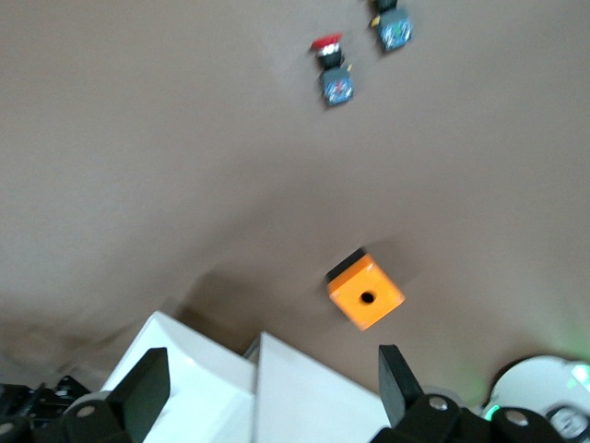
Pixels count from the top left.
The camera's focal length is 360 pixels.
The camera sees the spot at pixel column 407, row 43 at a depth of 44.9 centimetres.
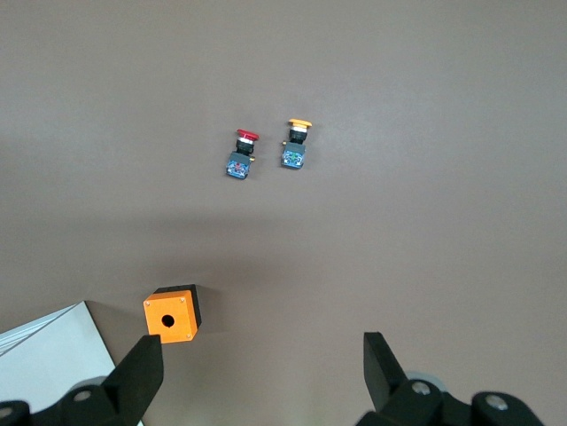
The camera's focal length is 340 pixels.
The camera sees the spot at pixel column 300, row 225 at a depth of 60.7 centimetres.
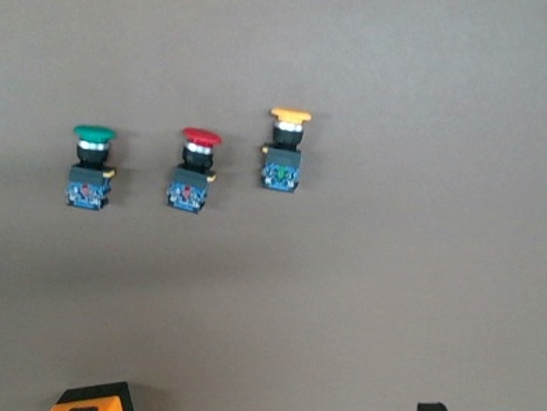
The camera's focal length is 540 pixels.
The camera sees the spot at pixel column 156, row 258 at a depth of 56.7 centimetres.
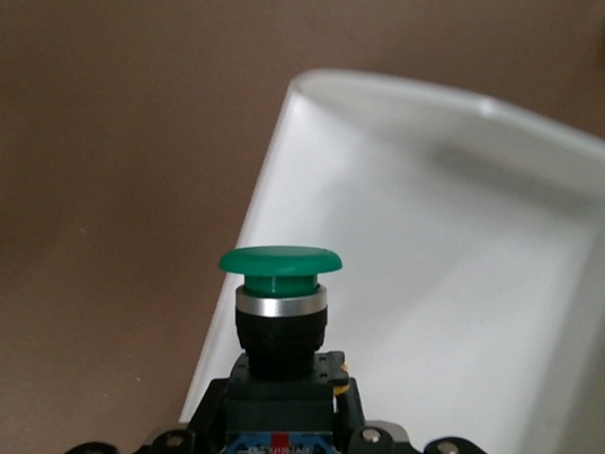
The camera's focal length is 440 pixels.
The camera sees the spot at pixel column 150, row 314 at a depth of 29.7 centimetres.
